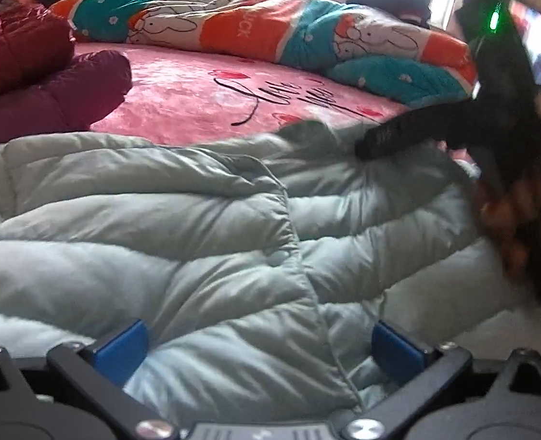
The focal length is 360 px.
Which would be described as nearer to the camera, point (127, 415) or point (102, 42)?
point (127, 415)

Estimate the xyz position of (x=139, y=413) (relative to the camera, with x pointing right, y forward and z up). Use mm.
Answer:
(-26, 62, -39)

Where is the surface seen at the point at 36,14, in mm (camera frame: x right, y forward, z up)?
(-270, 304, 247)

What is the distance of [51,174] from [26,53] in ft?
0.547

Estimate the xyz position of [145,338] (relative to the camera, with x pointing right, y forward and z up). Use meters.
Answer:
(-0.046, 0.122, -0.043)

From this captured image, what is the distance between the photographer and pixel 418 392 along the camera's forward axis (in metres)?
0.071

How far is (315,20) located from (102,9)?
1.989 feet

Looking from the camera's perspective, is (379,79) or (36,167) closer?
(36,167)

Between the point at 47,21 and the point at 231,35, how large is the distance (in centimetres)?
63.4

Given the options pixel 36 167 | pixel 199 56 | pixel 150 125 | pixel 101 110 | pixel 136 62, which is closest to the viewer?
pixel 36 167

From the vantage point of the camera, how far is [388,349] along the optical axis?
4.54 inches

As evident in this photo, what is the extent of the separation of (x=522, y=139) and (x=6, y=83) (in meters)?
0.382

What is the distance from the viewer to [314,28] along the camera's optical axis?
0.839 m

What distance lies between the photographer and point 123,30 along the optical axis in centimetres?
83.8

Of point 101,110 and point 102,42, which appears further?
point 102,42

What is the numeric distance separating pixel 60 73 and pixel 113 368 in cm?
29.4

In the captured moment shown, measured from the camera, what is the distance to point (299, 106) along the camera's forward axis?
1.637 feet

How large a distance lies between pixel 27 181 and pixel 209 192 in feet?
0.371

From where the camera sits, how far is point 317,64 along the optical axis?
85.4cm

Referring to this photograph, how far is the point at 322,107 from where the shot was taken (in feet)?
1.732

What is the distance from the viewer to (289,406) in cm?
11.0

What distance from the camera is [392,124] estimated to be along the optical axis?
195 mm

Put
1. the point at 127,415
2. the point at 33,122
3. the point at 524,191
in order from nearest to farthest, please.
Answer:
1. the point at 127,415
2. the point at 524,191
3. the point at 33,122
